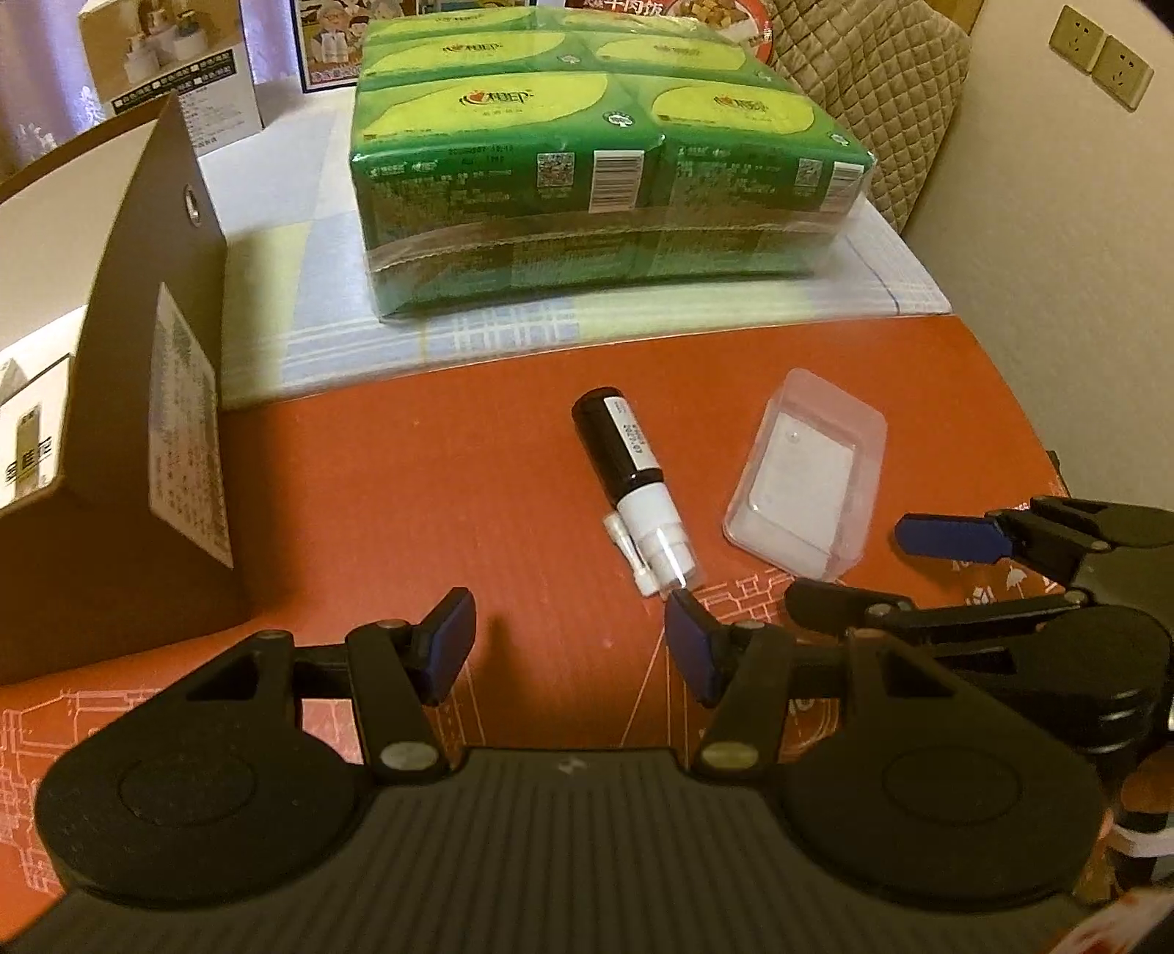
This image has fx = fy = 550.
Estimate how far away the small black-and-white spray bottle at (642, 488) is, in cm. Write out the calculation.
Physical size ≈ 2.3 cm
Edges: (609, 501), (664, 480)
Apparent size = sqrt((664 - 609)^2 + (501 - 480)^2) = 59 px
Distance from the camera = focal length * physical size / apparent size = 550 * 2.3 / 59 = 21.4 cm
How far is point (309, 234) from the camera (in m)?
0.291
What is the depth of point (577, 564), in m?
0.213
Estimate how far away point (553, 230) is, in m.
0.235
